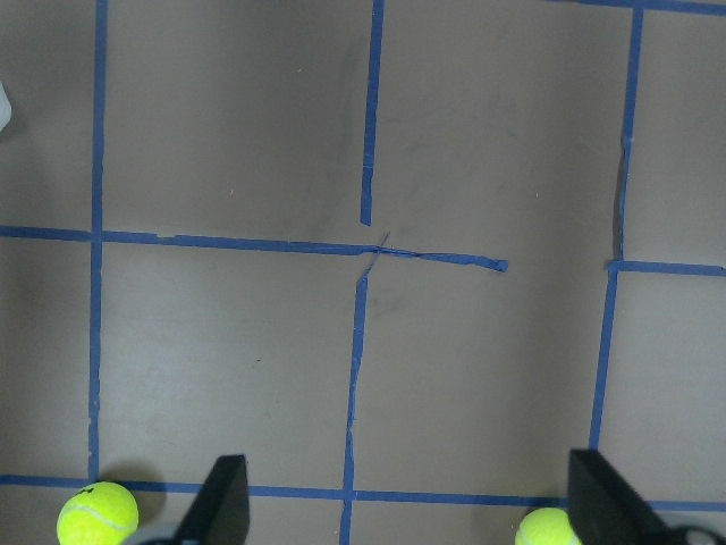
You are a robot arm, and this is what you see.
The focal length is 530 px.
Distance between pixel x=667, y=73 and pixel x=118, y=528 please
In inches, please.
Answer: Around 25 in.
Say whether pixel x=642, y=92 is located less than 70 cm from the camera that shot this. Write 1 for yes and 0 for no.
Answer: 1
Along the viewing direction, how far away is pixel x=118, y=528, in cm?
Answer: I'd estimate 45 cm.
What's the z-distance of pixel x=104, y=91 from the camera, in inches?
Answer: About 18 in from the camera.
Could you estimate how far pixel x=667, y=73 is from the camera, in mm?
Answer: 477 mm from the camera.
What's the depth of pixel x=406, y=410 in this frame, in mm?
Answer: It's roughly 504 mm from the lens.
